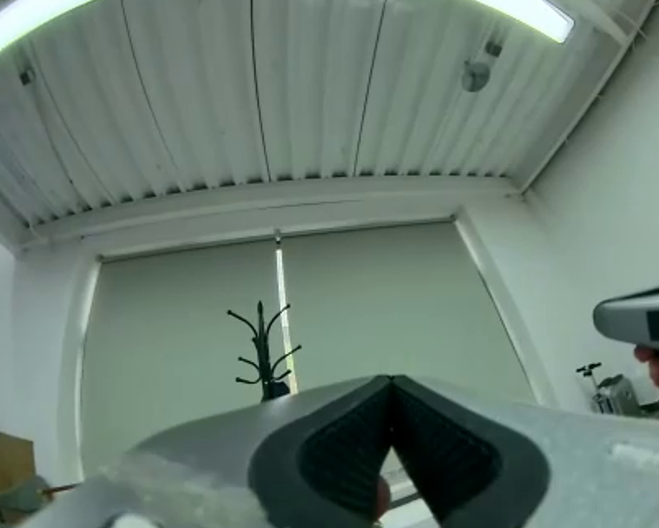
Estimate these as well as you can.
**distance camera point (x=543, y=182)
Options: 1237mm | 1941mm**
1941mm

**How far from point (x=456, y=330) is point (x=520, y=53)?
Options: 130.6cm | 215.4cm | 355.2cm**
215.4cm

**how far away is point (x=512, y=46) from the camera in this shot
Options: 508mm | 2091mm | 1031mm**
1031mm

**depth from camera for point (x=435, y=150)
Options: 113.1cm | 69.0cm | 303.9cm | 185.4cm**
185.4cm

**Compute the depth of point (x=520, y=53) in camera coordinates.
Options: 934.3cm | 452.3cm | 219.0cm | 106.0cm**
106.0cm

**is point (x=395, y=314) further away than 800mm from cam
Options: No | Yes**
Yes

